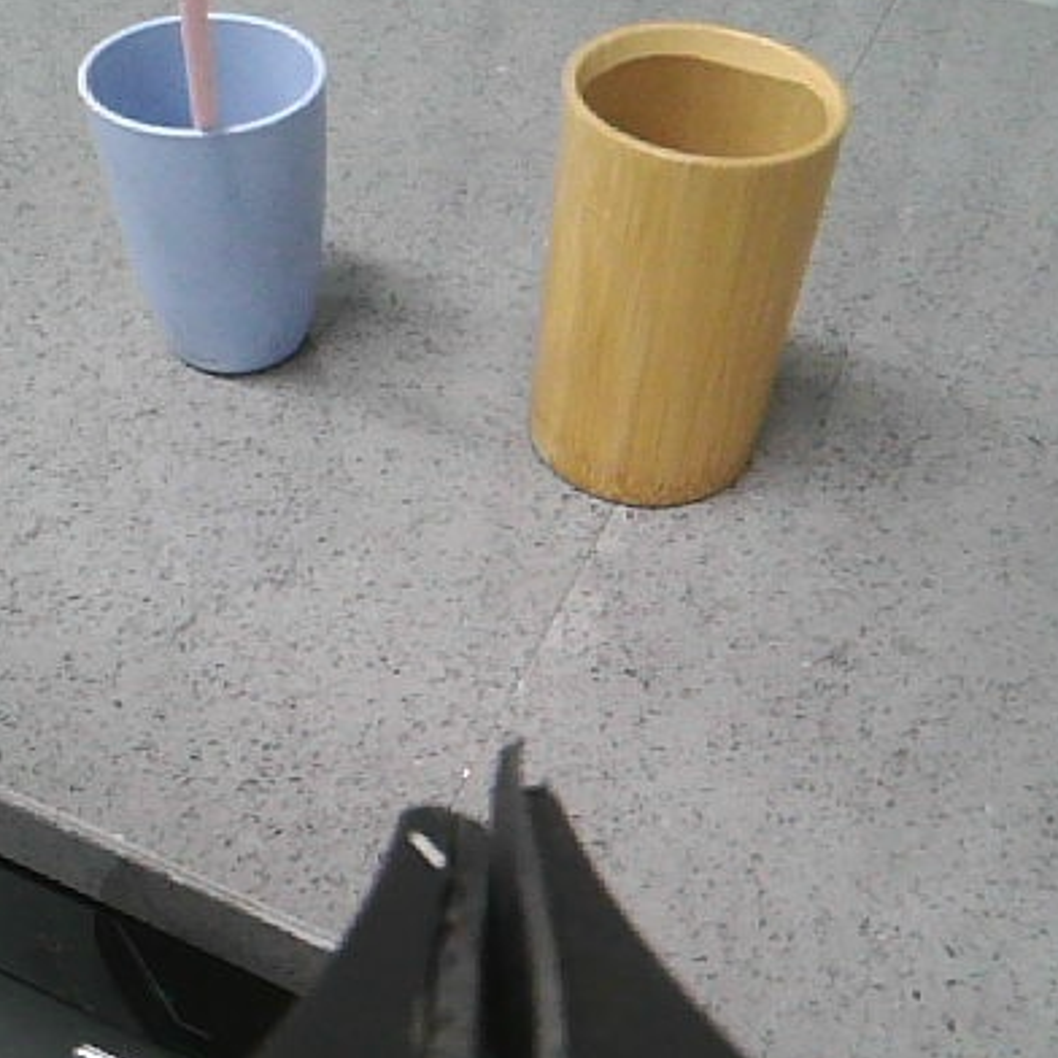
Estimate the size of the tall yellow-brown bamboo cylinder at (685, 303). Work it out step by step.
Real size ≈ 14.8 cm
Edge pixels: (665, 504), (713, 28)
Apparent size = √((713 - 665)² + (504 - 28)²) = 478 px
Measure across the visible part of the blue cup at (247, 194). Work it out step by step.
Real size ≈ 6.8 cm
Edge pixels: (112, 194), (322, 194)
Apparent size = 322 - 112 = 210 px
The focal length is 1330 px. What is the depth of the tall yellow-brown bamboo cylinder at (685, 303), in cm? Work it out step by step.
Depth = focal length × real size / apparent size = 1330 × 14.8 / 478 = 41.2 cm
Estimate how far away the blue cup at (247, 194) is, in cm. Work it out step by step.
Depth = focal length × real size / apparent size = 1330 × 6.8 / 210 = 43.1 cm
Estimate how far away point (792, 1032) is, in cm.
32.6
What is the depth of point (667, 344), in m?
0.40
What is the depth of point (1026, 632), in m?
0.41
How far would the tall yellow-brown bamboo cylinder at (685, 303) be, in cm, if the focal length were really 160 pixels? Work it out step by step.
Depth = focal length × real size / apparent size = 160 × 14.8 / 478 = 5.0 cm
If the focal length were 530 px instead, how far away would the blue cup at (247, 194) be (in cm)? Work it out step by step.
Depth = focal length × real size / apparent size = 530 × 6.8 / 210 = 17.2 cm
